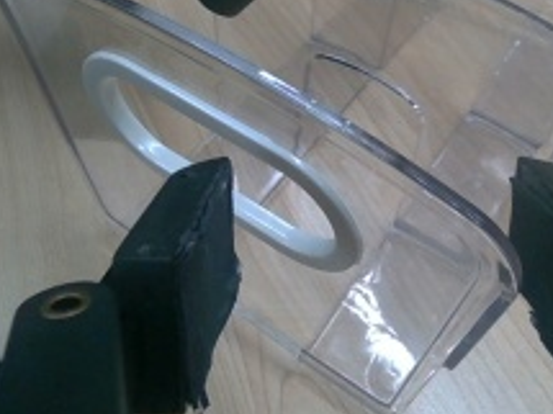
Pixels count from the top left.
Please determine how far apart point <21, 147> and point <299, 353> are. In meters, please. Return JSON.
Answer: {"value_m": 0.171}
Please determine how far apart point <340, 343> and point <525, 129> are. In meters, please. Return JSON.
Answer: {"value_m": 0.152}
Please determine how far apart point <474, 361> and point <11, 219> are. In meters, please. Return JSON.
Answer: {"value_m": 0.209}
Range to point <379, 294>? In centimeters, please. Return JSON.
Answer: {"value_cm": 23.7}
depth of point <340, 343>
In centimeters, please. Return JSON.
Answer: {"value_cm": 22.7}
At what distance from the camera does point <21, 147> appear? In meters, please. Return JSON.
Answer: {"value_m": 0.285}
